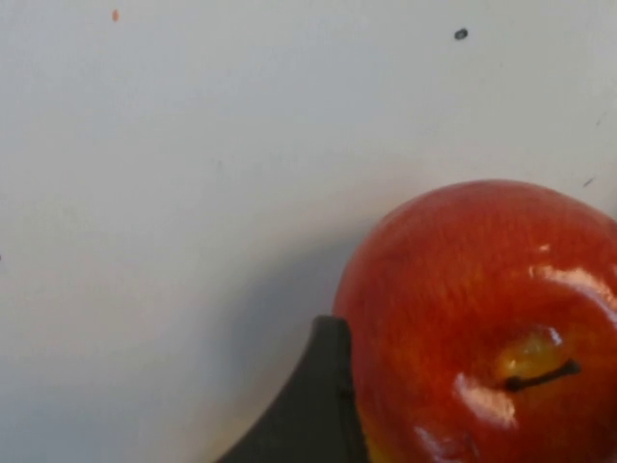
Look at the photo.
Looking through the camera, the spot at pixel x=353, y=447 is about 6.7 centimeters away.
The spot at pixel x=602, y=310 lies at roughly 11.9 centimeters from the camera.
Comparing the spot at pixel x=379, y=395 and the spot at pixel x=63, y=114, the smaller distance from the camera belongs to the spot at pixel x=379, y=395.
The depth of the spot at pixel x=426, y=144 is 19.3 centimeters.
The distance between the lens and the spot at pixel x=179, y=422 is 21.4 centimeters.
The segment joining the spot at pixel x=63, y=114 and the spot at pixel x=353, y=447 has a length of 18.5 centimeters.
